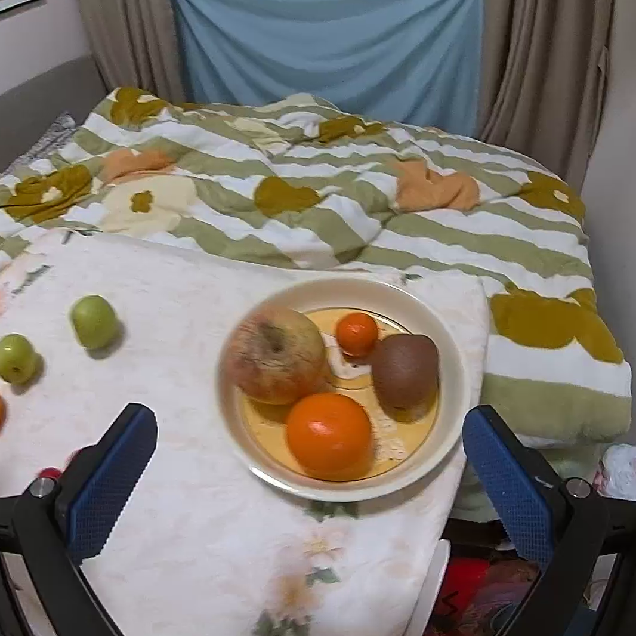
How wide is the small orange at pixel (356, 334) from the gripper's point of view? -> 36 mm
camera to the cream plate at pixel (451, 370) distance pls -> 270 mm
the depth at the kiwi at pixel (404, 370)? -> 254 mm
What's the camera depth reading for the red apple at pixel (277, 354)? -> 246 mm
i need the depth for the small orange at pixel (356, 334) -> 291 mm
